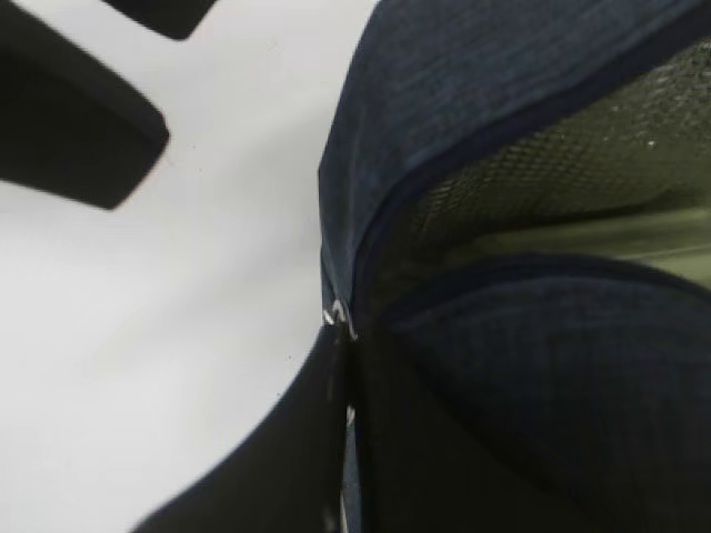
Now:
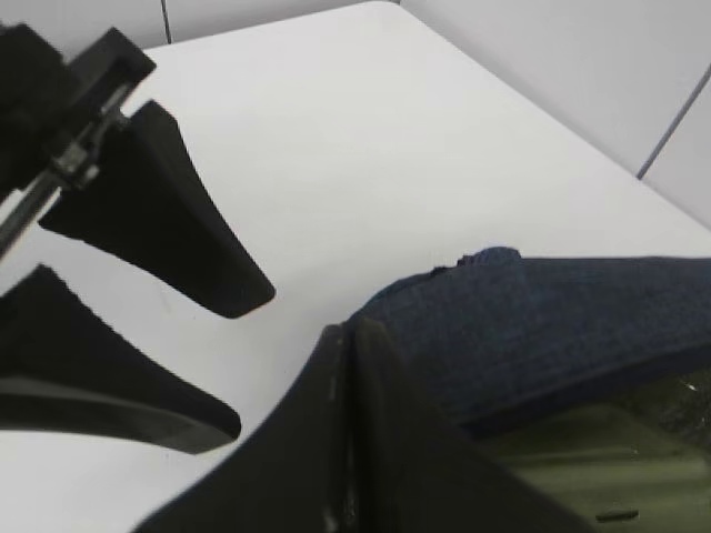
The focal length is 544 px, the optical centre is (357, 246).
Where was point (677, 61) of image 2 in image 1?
out of view
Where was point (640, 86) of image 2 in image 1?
out of view
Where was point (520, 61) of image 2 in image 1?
out of view
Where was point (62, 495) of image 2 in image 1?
[68, 351]
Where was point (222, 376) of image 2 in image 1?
[236, 218]
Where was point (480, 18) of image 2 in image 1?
out of view
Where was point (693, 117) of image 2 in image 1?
out of view
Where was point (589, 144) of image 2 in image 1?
out of view
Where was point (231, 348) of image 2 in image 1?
[243, 187]
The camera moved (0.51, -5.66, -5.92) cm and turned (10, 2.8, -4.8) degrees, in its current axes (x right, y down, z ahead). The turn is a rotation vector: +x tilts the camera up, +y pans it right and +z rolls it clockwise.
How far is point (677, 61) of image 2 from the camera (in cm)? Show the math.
Same point in image 1: out of view, so can't triangulate
Depth: about 47.4 cm
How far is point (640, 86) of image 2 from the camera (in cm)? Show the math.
Same point in image 1: out of view, so can't triangulate
Depth: about 51.1 cm
